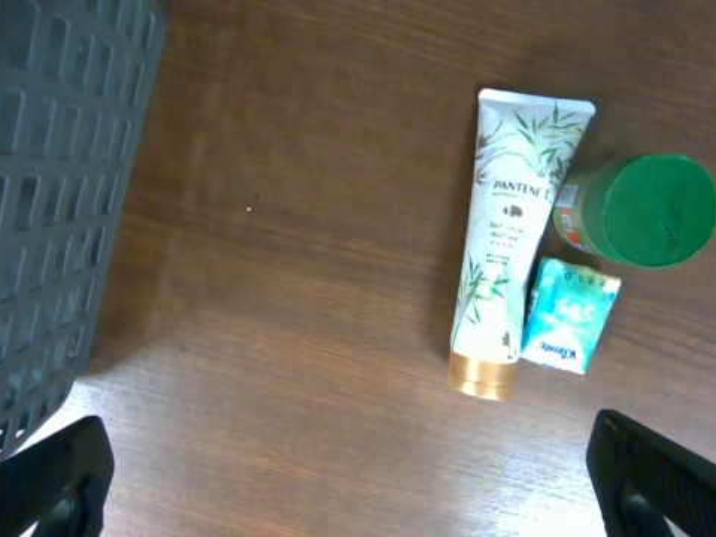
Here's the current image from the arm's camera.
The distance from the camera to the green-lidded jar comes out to 0.274 meters.
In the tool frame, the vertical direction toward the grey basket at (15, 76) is up.
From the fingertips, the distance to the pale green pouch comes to 0.287 meters.
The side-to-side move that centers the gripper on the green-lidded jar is 0.161 meters right.
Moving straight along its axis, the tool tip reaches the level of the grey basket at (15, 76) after 0.140 meters.
